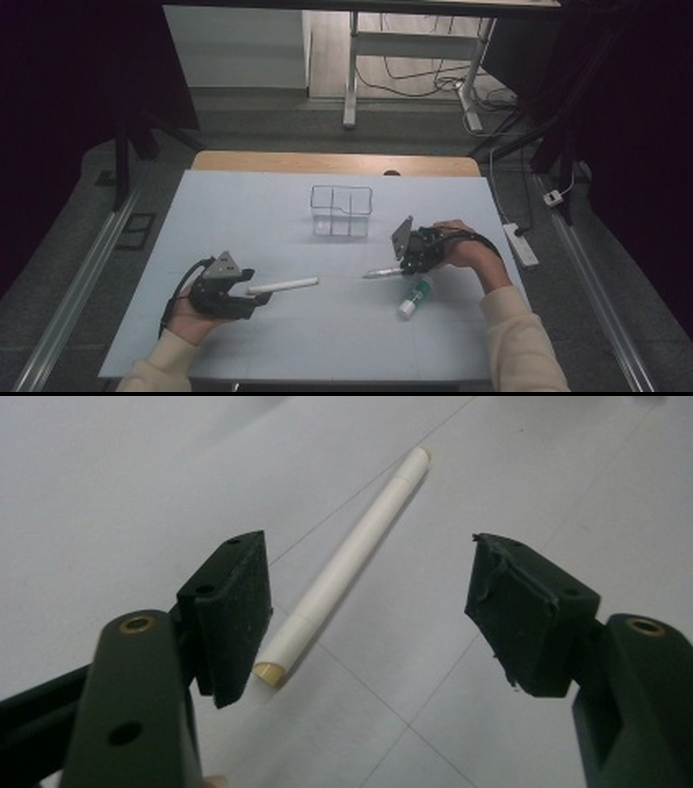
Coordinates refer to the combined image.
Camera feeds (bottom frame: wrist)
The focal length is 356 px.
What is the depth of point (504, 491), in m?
0.197
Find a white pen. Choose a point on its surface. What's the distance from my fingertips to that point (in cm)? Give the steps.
Where the fingertips would meet: at (361, 577), depth ≈ 10.8 cm
White pen: at (352, 559), depth ≈ 16.4 cm
Forward = object depth − fingertip depth = 16.4 − 10.8 = 5.6 cm
Right of the fingertips ≈ -0.2 cm
Down from the fingertips ≈ -1.0 cm
Total distance = √(forward² + right² + down²) = √(5.6² + (-0.2)² + (-1.0)²) = 5.7 cm
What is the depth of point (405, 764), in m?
0.134
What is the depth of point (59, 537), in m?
0.167
